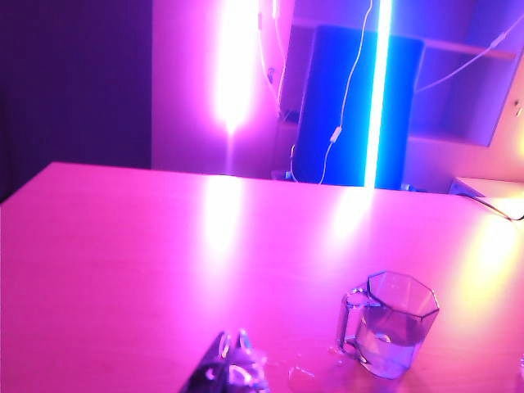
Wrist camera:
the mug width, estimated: 10 centimetres
